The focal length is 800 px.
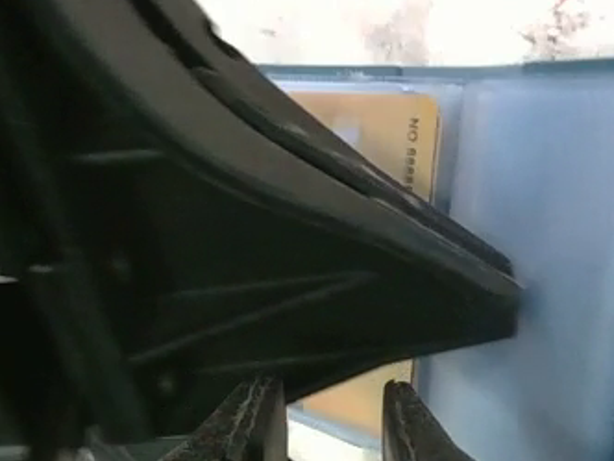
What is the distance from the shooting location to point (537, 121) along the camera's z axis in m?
0.158

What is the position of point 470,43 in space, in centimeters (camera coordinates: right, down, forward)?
(4.1, -4.6, 19.9)

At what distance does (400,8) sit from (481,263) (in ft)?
0.281

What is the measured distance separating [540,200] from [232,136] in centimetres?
6.5

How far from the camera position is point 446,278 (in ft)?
0.503

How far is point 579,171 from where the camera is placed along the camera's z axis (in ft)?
0.484

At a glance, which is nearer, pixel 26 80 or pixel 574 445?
pixel 26 80

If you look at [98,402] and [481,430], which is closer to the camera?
[98,402]

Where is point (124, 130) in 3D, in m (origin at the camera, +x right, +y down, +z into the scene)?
(-0.027, -0.015, 0.123)

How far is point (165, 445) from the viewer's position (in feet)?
0.952

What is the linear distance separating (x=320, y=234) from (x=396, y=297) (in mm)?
22

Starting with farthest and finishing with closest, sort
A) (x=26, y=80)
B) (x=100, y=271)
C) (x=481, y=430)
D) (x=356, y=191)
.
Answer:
(x=481, y=430)
(x=356, y=191)
(x=100, y=271)
(x=26, y=80)

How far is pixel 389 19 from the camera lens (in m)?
0.216

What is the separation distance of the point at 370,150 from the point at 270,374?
0.231 feet

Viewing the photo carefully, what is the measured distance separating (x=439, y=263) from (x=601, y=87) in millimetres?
43

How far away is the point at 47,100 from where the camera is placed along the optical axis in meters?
0.115

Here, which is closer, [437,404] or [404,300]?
[404,300]

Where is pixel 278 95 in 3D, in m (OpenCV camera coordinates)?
(-0.005, -0.025, 0.154)

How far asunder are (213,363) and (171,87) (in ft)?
0.195

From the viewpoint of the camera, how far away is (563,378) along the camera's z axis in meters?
0.151

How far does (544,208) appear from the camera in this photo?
0.157m

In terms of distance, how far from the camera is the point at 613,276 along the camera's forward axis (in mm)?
141

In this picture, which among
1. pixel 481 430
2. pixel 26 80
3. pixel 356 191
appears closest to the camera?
pixel 26 80
